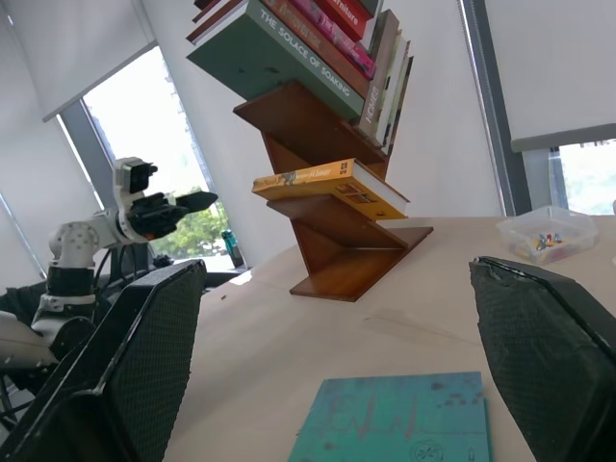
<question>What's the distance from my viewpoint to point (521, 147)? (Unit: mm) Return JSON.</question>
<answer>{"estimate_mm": 807}</answer>
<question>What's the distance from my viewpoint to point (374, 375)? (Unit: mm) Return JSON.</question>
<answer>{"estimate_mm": 416}</answer>
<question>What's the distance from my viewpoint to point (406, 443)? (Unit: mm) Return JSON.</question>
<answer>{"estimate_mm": 290}</answer>
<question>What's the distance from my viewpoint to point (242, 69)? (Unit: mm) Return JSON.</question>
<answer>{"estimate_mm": 544}</answer>
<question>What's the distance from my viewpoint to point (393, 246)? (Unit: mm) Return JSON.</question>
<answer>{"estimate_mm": 694}</answer>
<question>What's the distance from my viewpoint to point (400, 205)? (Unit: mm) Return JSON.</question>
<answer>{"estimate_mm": 570}</answer>
